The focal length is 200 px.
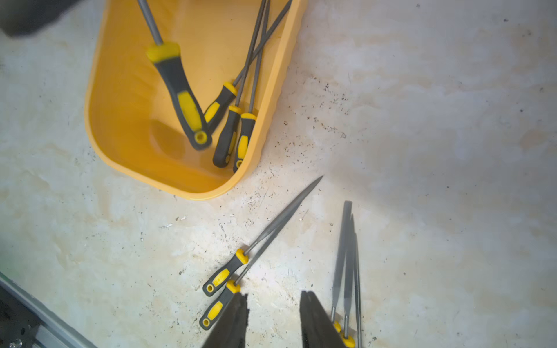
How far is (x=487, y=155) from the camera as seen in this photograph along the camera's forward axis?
0.176 metres

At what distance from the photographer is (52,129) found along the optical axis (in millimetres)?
274

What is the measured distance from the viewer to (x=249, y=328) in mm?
223

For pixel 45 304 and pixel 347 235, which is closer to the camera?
pixel 347 235

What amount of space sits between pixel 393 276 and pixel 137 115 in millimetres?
316

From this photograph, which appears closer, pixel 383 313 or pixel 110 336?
pixel 383 313

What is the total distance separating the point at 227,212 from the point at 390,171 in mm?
175

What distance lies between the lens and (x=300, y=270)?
0.210m

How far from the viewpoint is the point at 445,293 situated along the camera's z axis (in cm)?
18.5

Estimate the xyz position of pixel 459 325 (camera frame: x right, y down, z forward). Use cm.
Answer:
(17.4, 12.7, 18.3)

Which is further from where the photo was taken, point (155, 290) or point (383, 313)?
point (155, 290)

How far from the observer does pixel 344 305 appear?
201mm

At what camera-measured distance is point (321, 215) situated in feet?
0.669

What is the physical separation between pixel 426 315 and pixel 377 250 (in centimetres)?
7.2

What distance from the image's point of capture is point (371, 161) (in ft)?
0.636

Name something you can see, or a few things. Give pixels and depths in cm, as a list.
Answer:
- counter [422, 150]: 18.5 cm
- storage box [99, 120]: 18.9 cm

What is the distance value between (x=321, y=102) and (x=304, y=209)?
105 millimetres

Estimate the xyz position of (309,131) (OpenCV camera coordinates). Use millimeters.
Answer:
(36, -48, 204)
